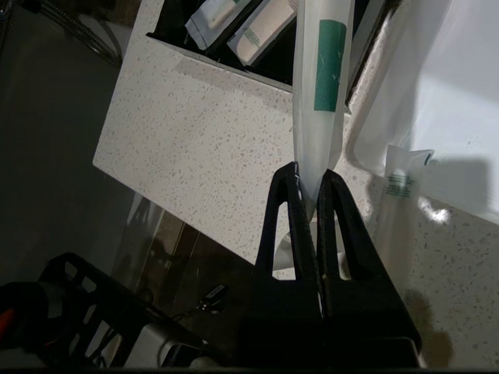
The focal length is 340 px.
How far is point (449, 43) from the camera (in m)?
0.28
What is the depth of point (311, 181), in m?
0.13
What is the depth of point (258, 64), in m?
0.33
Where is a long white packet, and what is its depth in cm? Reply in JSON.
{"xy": [405, 162], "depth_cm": 27.1}
